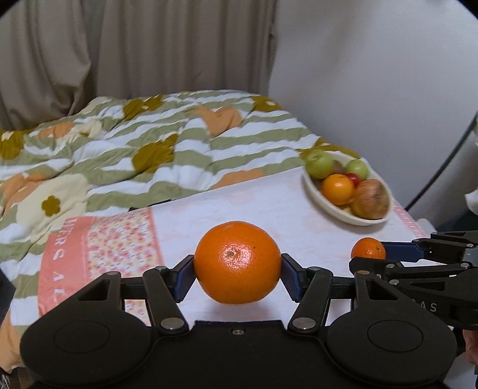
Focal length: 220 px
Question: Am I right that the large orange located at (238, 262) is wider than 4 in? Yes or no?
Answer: no

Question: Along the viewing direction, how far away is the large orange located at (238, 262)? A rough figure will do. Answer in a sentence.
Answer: The large orange located at (238, 262) is at a depth of 0.12 m.

